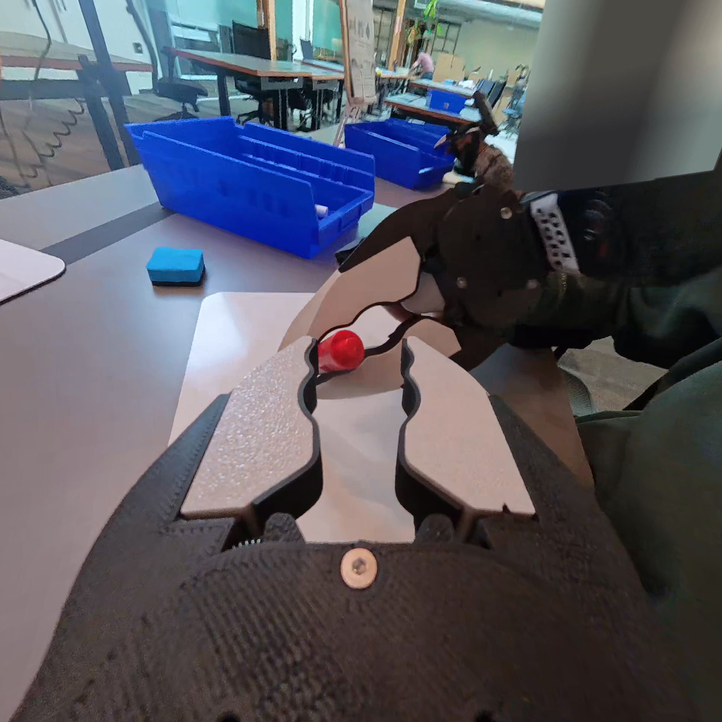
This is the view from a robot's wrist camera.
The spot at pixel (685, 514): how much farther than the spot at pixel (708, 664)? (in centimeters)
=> about 3.9 centimeters
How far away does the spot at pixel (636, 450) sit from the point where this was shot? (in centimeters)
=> about 23.6 centimeters
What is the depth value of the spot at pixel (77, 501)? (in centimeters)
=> about 18.3 centimeters
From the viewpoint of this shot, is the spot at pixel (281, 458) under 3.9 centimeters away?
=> no
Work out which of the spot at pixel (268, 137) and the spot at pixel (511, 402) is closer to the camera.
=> the spot at pixel (511, 402)
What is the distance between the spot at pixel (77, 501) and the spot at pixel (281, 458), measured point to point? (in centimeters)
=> about 19.7 centimeters
